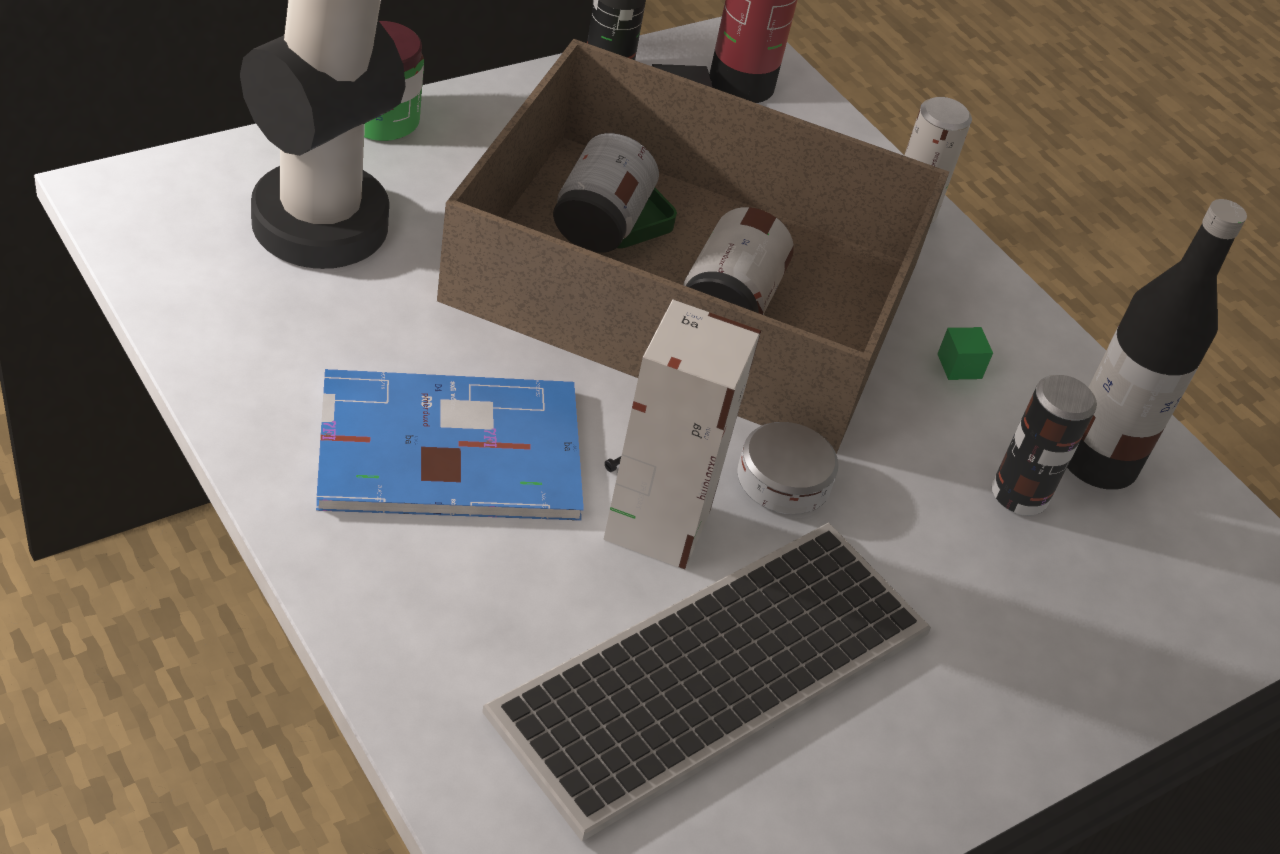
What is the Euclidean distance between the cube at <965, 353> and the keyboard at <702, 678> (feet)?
1.5
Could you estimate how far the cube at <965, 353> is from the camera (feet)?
5.3
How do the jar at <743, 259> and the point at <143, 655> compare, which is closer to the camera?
jar at <743, 259>
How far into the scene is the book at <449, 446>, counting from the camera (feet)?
4.8
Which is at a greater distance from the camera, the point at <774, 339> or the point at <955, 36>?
point at <955, 36>
